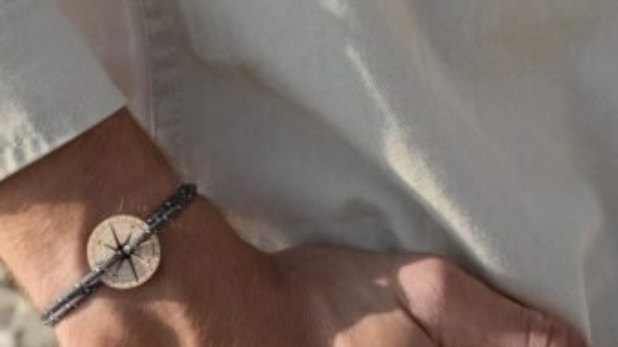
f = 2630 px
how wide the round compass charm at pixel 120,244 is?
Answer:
~23 millimetres
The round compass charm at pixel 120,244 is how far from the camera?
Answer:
~830 millimetres
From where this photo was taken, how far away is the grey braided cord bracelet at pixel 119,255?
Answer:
~829 millimetres
